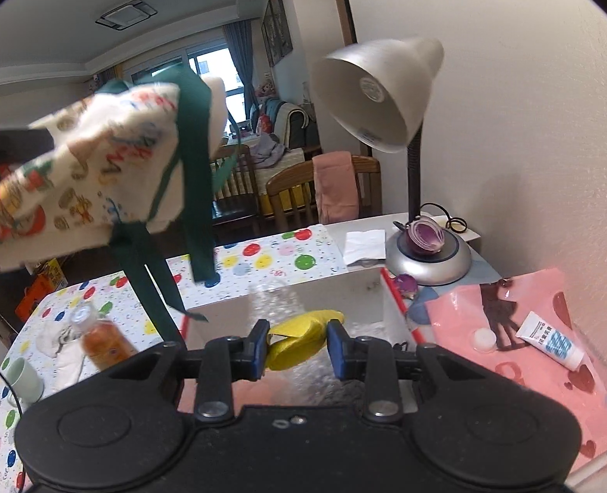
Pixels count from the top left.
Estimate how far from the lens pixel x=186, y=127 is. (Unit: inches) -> ~4.5 in.
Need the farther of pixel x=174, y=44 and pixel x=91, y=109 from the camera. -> Pixel x=174, y=44.
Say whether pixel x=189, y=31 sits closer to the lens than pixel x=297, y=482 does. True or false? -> False.
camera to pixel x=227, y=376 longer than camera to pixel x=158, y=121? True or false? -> False.
